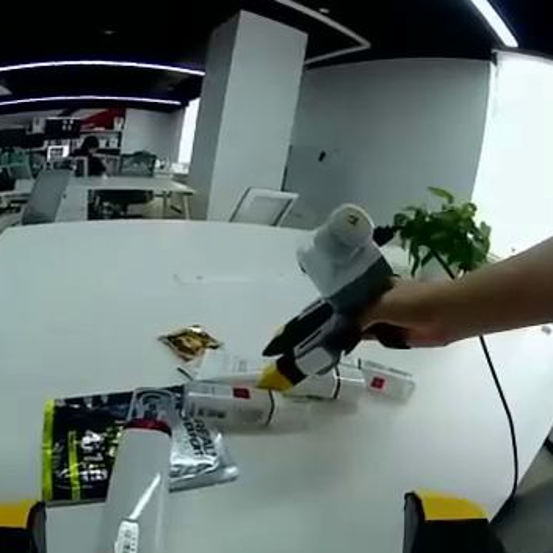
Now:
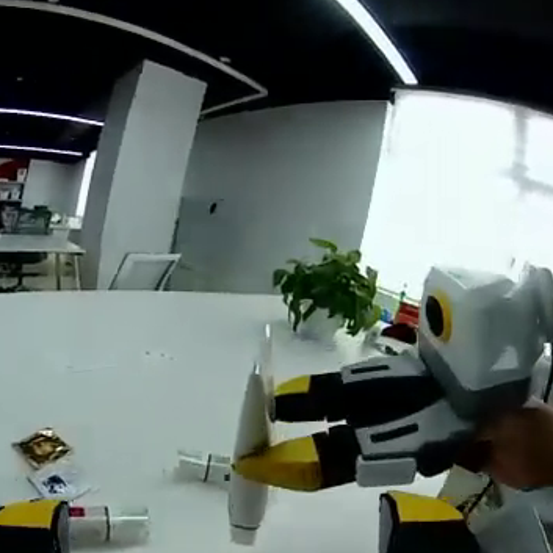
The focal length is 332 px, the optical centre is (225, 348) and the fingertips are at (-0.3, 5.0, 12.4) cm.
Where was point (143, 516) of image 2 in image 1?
[305, 404]
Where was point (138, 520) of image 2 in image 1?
[300, 408]
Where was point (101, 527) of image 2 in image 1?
[264, 409]
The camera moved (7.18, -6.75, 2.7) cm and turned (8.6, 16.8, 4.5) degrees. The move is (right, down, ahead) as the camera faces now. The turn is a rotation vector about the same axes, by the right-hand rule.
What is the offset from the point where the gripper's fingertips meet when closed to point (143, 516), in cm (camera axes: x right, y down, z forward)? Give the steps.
In image 1: (305, 404)
Lens distortion: too large to triangulate
Estimated depth ≈ 28.6 cm
Right of the camera ≈ -8.0 cm
Down from the camera ≈ 16.3 cm
From the fingertips = (right, down, depth) - fingertips = (-8.0, 16.3, 28.6) - (-0.3, 5.0, 12.4) = (-7.7, 11.3, 16.2) cm
Between the fingers? no
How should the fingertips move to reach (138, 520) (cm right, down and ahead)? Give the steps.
In image 1: (300, 408)
Lens distortion: too large to triangulate
Estimated depth ≈ 28.1 cm
Right of the camera ≈ -8.4 cm
Down from the camera ≈ 16.7 cm
From the fingertips = (right, down, depth) - fingertips = (-8.4, 16.7, 28.1) - (-0.3, 5.0, 12.4) = (-8.1, 11.7, 15.7) cm
Between the fingers? no
